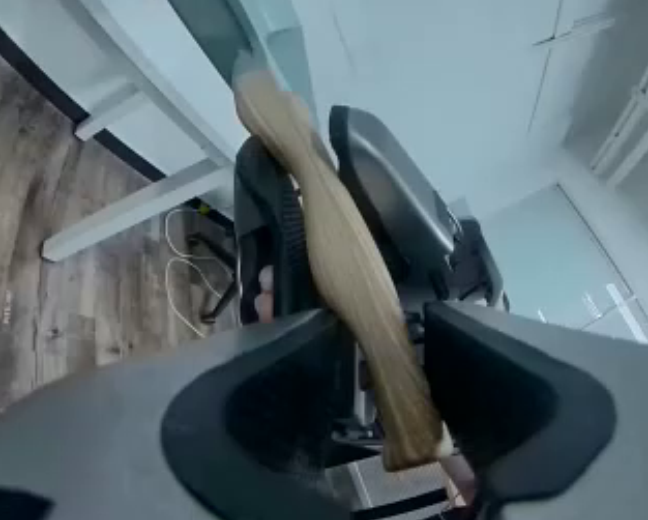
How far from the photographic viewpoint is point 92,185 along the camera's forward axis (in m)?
1.054

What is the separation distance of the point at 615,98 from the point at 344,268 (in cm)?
295.8

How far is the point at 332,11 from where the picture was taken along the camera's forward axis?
0.821 m

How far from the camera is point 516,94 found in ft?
4.476

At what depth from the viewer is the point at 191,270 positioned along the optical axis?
151.3 centimetres

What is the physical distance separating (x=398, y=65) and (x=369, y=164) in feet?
4.102

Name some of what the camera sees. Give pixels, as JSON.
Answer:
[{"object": "pan", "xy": [241, 3]}]

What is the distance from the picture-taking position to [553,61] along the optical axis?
1.173m

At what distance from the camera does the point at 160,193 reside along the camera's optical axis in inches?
26.76

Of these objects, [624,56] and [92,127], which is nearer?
[92,127]

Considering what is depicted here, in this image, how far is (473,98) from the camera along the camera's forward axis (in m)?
1.334

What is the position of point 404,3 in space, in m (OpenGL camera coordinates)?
(0.266, 0.890, -0.821)

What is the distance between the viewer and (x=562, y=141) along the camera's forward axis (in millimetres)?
1990

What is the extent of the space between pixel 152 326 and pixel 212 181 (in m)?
0.798

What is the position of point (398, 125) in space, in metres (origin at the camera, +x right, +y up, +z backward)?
(0.360, 0.650, -1.398)

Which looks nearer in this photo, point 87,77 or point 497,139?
point 87,77

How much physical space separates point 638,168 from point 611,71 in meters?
0.861

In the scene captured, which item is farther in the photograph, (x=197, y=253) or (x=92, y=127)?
(x=197, y=253)
